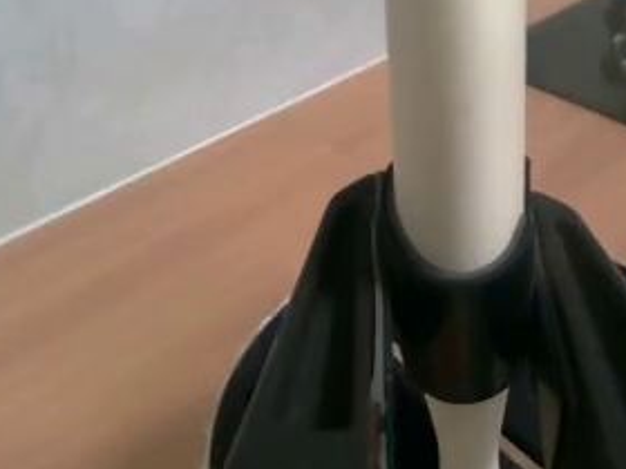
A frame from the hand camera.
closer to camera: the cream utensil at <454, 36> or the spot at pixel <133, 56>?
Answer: cream utensil at <454, 36>
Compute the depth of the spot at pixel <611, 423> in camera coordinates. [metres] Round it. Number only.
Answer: 0.07
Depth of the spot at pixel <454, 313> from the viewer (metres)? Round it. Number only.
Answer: 0.10
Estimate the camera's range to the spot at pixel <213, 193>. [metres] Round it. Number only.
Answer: 0.65
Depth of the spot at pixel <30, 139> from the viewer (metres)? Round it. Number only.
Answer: 0.62
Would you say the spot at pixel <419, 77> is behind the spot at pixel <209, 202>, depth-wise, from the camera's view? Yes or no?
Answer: No
